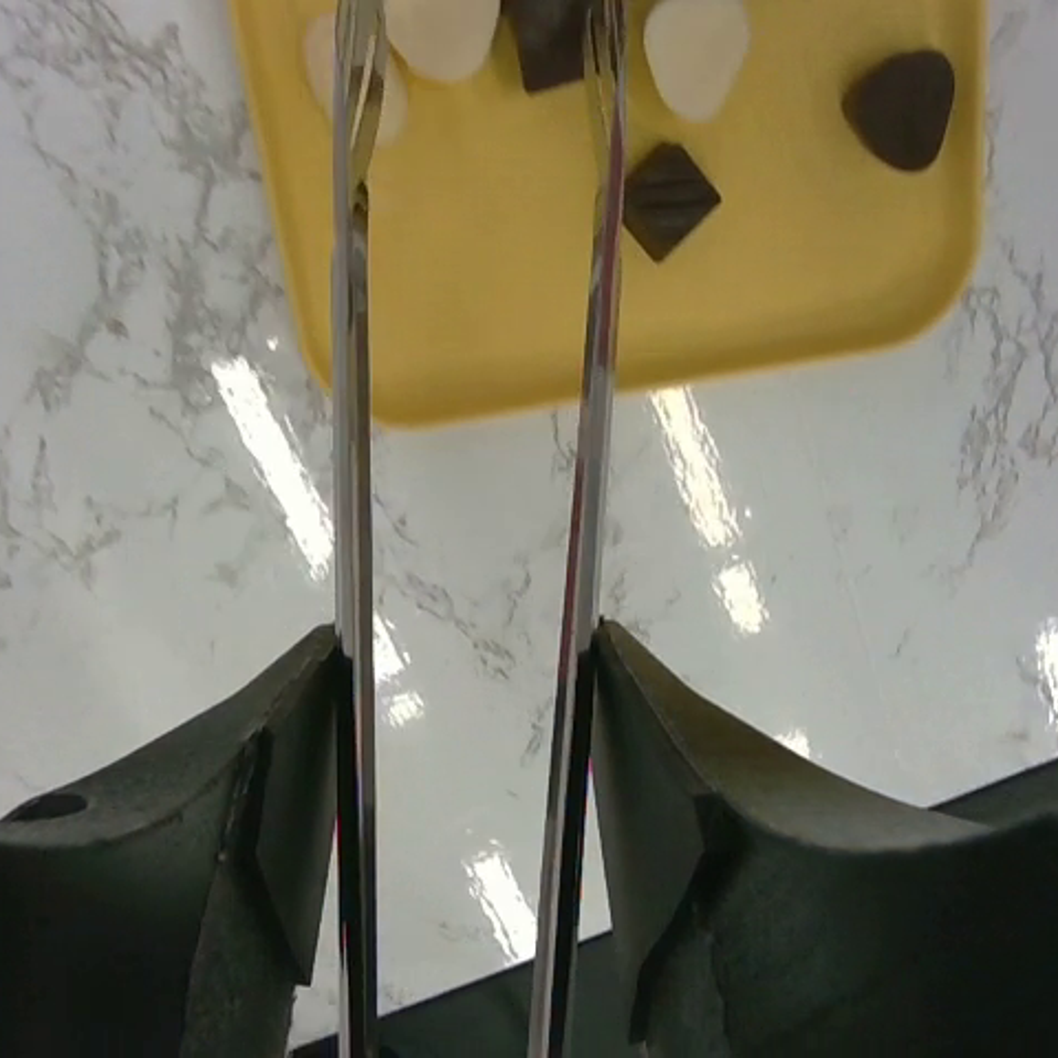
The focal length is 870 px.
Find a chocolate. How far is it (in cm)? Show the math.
Location: (898, 104)
Edges: (845, 110), (951, 110)
Size in pixels = 951 − 845 = 106 px
Physical size ≈ 3.1 cm
Distance = focal length × physical size ÷ size in pixels = 870 × 3.1 ÷ 106 = 25.4 cm
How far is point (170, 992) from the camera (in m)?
0.064
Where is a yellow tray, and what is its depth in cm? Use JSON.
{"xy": [829, 254], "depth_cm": 28.4}
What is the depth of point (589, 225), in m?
0.276
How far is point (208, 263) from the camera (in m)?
0.273
